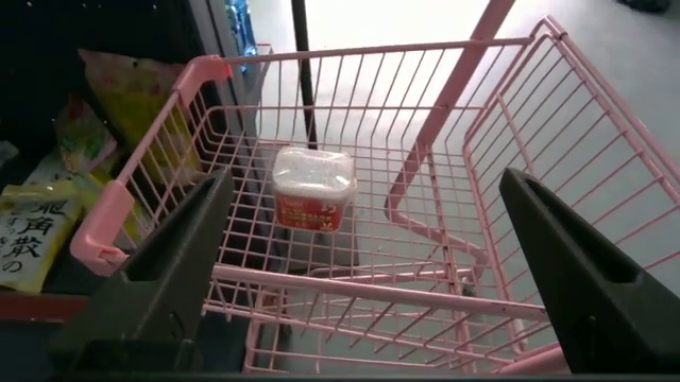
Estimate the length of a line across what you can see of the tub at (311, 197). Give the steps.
Actual size ≈ 9.3 cm
Edges: (308, 229), (318, 150)
Apparent size = √((318 − 308)² + (229 − 150)²) = 80 px
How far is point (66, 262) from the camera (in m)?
0.489
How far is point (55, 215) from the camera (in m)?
0.514
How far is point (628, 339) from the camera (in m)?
0.065
